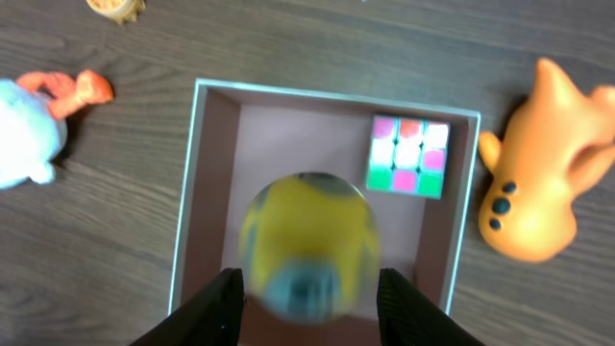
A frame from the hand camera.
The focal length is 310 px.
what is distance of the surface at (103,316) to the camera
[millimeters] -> About 337 millimeters.
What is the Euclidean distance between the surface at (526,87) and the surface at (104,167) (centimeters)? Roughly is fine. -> Looks like 42 centimeters.
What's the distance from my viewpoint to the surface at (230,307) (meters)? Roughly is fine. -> The surface at (230,307) sits about 0.08 meters away.
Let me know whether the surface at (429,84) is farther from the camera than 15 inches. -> nope
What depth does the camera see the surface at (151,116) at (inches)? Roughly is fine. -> It's about 13 inches away.
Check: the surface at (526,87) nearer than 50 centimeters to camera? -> yep
